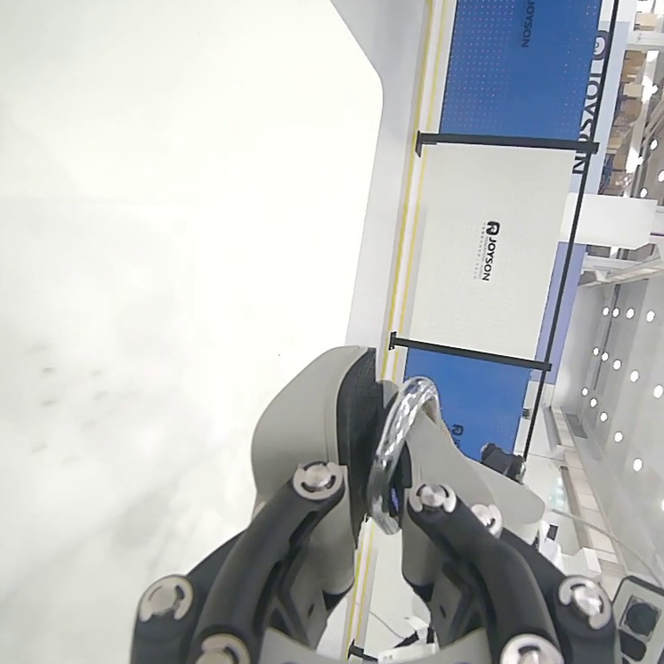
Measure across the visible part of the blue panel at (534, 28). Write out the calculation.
Actual span ≈ 87.3 cm
Opposite edges: (454, 17), (594, 37)
Apparent span = sqrt((594 - 454)^2 + (37 - 17)^2) = 141 px
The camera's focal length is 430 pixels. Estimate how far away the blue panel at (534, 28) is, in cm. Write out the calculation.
Depth = focal length * actual span / apparent span = 430 * 87.3 / 141 = 266.2 cm
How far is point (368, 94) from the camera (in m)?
0.483
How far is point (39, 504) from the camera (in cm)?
23.1
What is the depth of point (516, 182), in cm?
275.6
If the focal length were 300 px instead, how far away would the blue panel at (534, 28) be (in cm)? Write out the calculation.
Depth = focal length * actual span / apparent span = 300 * 87.3 / 141 = 185.7 cm
